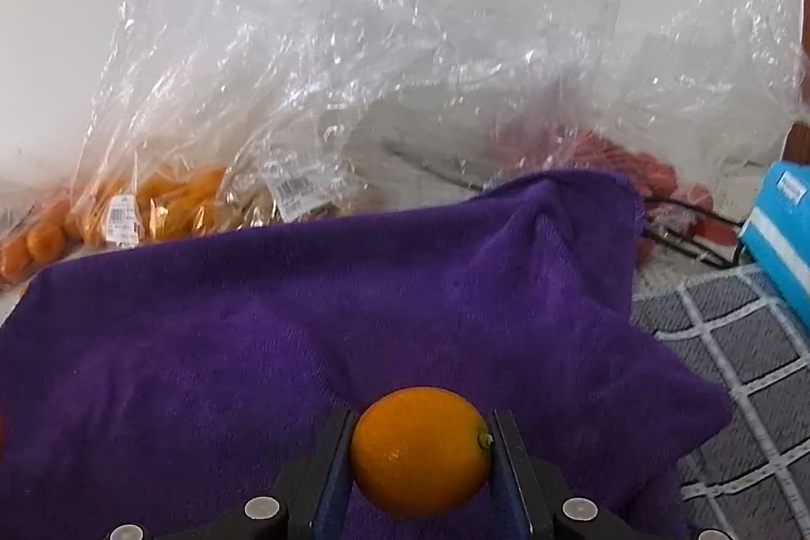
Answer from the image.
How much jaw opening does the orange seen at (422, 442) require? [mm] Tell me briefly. I'd estimate 32 millimetres.
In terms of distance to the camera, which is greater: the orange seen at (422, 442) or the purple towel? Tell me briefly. Probably the purple towel.
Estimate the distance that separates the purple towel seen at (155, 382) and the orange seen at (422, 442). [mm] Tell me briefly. Looks like 167 millimetres.
